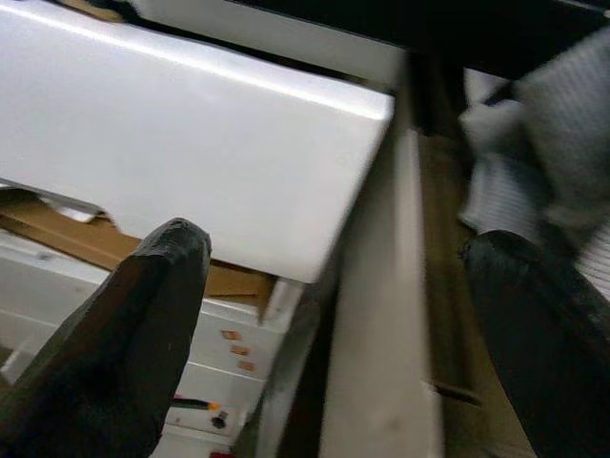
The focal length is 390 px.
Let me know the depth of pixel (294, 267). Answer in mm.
around 289 mm
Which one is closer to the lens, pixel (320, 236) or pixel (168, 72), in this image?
pixel (168, 72)
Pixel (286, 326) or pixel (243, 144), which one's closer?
pixel (243, 144)
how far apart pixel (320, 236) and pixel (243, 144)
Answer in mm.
around 83 mm
